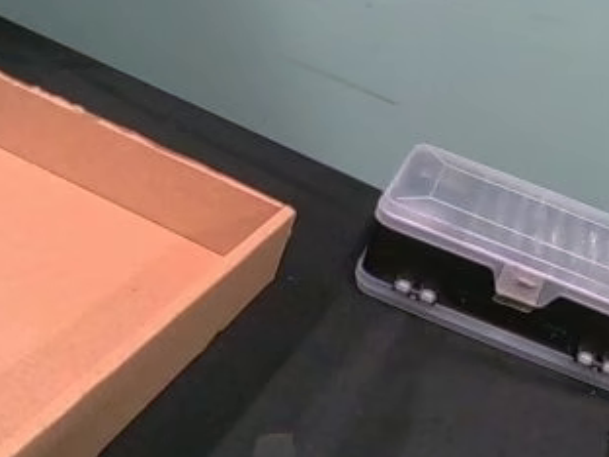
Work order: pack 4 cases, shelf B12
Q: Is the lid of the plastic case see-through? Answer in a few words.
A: Yes, it's see-through
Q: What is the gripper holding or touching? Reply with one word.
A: Nothing
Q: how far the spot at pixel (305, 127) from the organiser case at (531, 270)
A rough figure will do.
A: 47 cm.
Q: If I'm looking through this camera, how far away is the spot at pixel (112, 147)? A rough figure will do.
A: 38 cm.
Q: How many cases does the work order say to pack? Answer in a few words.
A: 4 cases
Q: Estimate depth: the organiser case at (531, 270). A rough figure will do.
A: 34 cm.
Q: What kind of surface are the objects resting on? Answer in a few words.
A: A black surface
